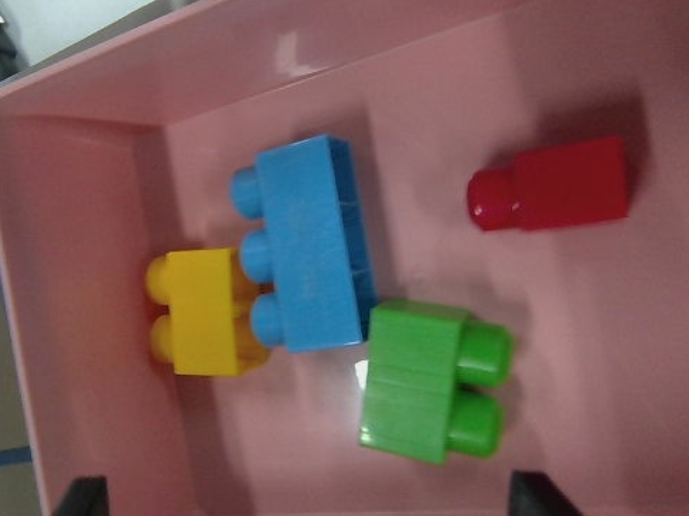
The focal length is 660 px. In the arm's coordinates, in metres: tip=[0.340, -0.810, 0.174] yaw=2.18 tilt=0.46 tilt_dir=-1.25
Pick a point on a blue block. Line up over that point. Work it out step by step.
Blue block: pixel (311, 252)
Spot straight below the gripper: (420, 388)
Gap right in the image: about -0.046 m
Gap up in the image: about 0.059 m
Image right, in the arm's axes = (cos(yaw), sin(yaw)) = (cos(2.18), sin(2.18)) = (-0.572, 0.820)
Image up, in the arm's axes = (-sin(yaw), cos(yaw)) = (-0.820, -0.572)
Move = gap right * image right + gap up * image up = -0.046 * (-0.572, 0.820) + 0.059 * (-0.820, -0.572) = (-0.022, -0.071) m
New position = tip + move = (0.340, -0.810) + (-0.022, -0.071) = (0.318, -0.881) m
Distance to move = sqrt((-0.022)^2 + (-0.071)^2) = 0.074 m
Already lined up (within 0.02 m)? 0.074 >= 0.02, so no
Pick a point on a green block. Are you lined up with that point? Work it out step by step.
Green block: pixel (430, 349)
Spot straight below the gripper: (420, 388)
Gap right in the image: about 0.004 m
Gap up in the image: about 0.017 m
Image right, in the arm's axes = (cos(yaw), sin(yaw)) = (cos(2.18), sin(2.18)) = (-0.572, 0.820)
Image up, in the arm's axes = (-sin(yaw), cos(yaw)) = (-0.820, -0.572)
Move = gap right * image right + gap up * image up = 0.004 * (-0.572, 0.820) + 0.017 * (-0.820, -0.572) = (-0.016, -0.006) m
New position = tip + move = (0.340, -0.810) + (-0.016, -0.006) = (0.324, -0.816) m
Distance to move = sqrt((-0.016)^2 + (-0.006)^2) = 0.017 m
Lined up (within 0.02 m)? 0.017 < 0.02, so yes
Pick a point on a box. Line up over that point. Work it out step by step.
Box: pixel (449, 43)
Spot straight below the gripper: (420, 388)
Gap right in the image: about 0.012 m
Gap up in the image: about 0.152 m
Image right, in the arm's axes = (cos(yaw), sin(yaw)) = (cos(2.18), sin(2.18)) = (-0.572, 0.820)
Image up, in the arm's axes = (-sin(yaw), cos(yaw)) = (-0.820, -0.572)
Move = gap right * image right + gap up * image up = 0.012 * (-0.572, 0.820) + 0.152 * (-0.820, -0.572) = (-0.132, -0.077) m
New position = tip + move = (0.340, -0.810) + (-0.132, -0.077) = (0.208, -0.887) m
Distance to move = sqrt((-0.132)^2 + (-0.077)^2) = 0.153 m
Already lined up (within 0.02 m)? 0.153 >= 0.02, so no
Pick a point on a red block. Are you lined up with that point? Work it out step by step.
Red block: pixel (572, 184)
Spot straight below the gripper: (420, 388)
Gap right in the image: about 0.061 m
Gap up in the image: about 0.083 m
Image right, in the arm's axes = (cos(yaw), sin(yaw)) = (cos(2.18), sin(2.18)) = (-0.572, 0.820)
Image up, in the arm's axes = (-sin(yaw), cos(yaw)) = (-0.820, -0.572)
Move = gap right * image right + gap up * image up = 0.061 * (-0.572, 0.820) + 0.083 * (-0.820, -0.572) = (-0.103, 0.003) m
New position = tip + move = (0.340, -0.810) + (-0.103, 0.003) = (0.237, -0.807) m
Distance to move = sqrt((-0.103)^2 + 0.003^2) = 0.103 m
Lined up (within 0.02 m)? 0.103 >= 0.02, so no
